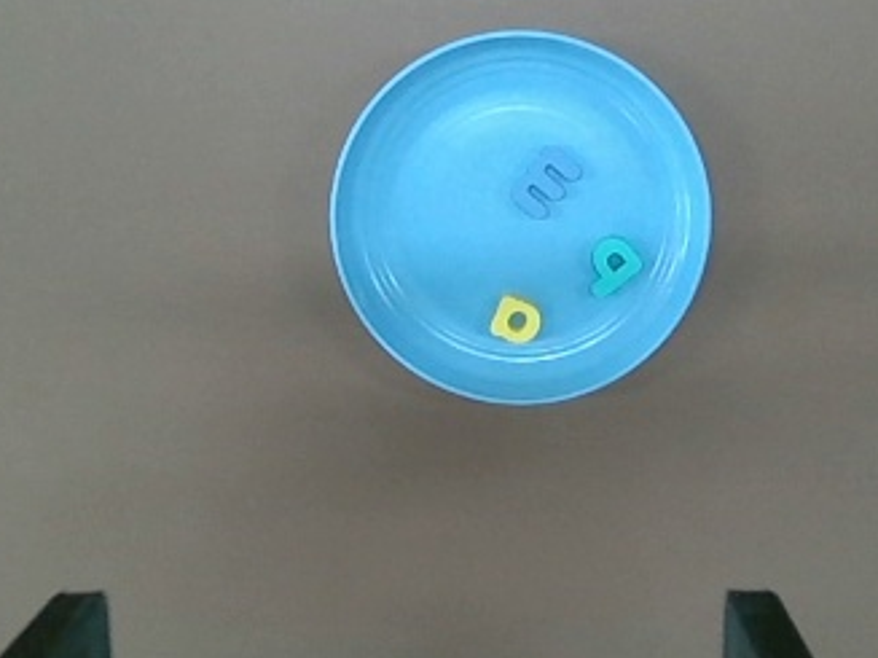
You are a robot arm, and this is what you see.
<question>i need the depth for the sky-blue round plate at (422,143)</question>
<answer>0.55 m</answer>
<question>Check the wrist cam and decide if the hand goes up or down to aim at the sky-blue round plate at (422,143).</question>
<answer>up</answer>
